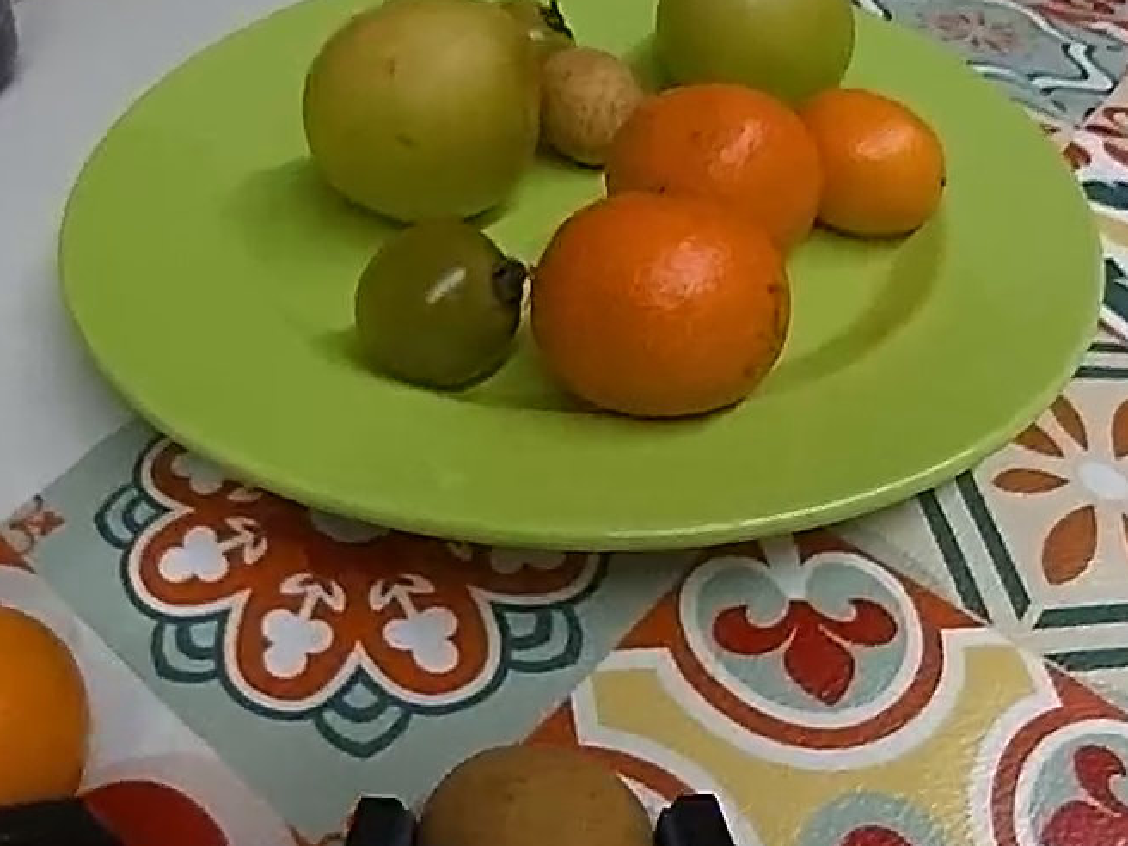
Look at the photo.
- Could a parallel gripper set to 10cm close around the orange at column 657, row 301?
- yes
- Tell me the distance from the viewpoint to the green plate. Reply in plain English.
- The camera is separated from the green plate by 20.1cm.
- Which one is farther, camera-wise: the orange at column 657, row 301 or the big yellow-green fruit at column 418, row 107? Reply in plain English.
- Of the orange at column 657, row 301 and the big yellow-green fruit at column 418, row 107, the more distant from the viewpoint is the big yellow-green fruit.
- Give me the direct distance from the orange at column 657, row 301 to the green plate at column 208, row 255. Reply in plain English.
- As the crow flies, the orange at column 657, row 301 to the green plate at column 208, row 255 is 9.9cm.
